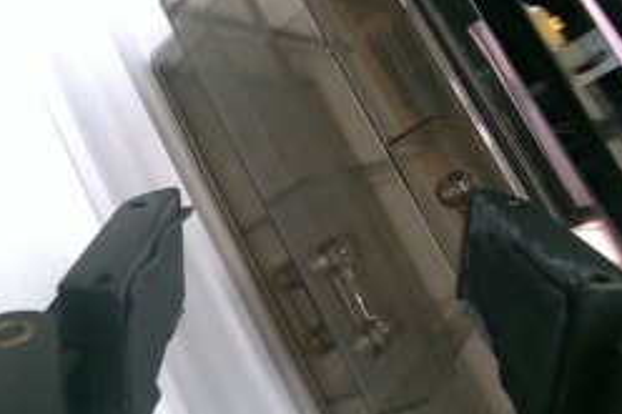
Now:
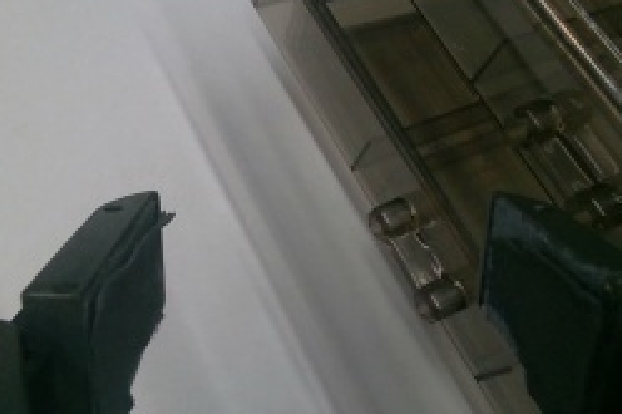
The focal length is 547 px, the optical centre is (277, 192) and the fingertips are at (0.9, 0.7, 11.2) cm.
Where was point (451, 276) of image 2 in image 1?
[376, 318]
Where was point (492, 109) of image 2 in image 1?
[402, 169]
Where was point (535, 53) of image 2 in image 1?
[448, 131]
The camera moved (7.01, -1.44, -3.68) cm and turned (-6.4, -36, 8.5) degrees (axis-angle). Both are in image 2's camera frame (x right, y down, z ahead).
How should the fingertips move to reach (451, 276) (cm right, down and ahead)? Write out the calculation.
In image 1: (376, 318)
Lens distortion: small
Corrected for the turn = (376, 318) rotated by (6.4, 36, -8.5) degrees = (863, 237)
Disparity in x = 863 - 451 = 412 px
Pixels from centre = 863 - 277 = 586 px
Depth = (focal length * move right - pixels from centre * move ahead) / disparity = (547 * 7.01 - 586 * (-3.68)) / 412 = (3834.47 - (-2156.48)) / 412 = 5990.95 / 412 = 14.5 cm
Right of the camera = (x - centre x) * depth / focal length = (451 - 277) * 14.5 / 547 = 4.6 cm
Down from the camera = (y - centre y) * depth / focal length = (276 - 192) * 14.5 / 547 = 2.2 cm
Offset = (right, down, depth) - fingertips = (4.6, 2.2, 14.5) - (0.9, 0.7, 11.2) = (3.7, 1.5, 3.3) cm
Between the fingers? no
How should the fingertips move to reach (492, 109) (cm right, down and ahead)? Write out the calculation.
In image 1: (402, 169)
Lens distortion: small
Corrected for the turn = (402, 169) rotated by (6.4, 36, -8.5) degrees = (895, 16)
Disparity in x = 895 - 492 = 403 px
Pixels from centre = 895 - 277 = 618 px
Depth = (focal length * move right - pixels from centre * move ahead) / disparity = (547 * 7.01 - 618 * (-3.68)) / 403 = (3834.47 - (-2274.24)) / 403 = 6108.71 / 403 = 15.2 cm
Right of the camera = (x - centre x) * depth / focal length = (492 - 277) * 15.2 / 547 = 6.0 cm
Down from the camera = (y - centre y) * depth / focal length = (109 - 192) * 15.2 / 547 = -2.3 cm
Offset = (right, down, depth) - fingertips = (6.0, -2.3, 15.2) - (0.9, 0.7, 11.2) = (5.1, -3.0, 4.0) cm
Between the fingers? no
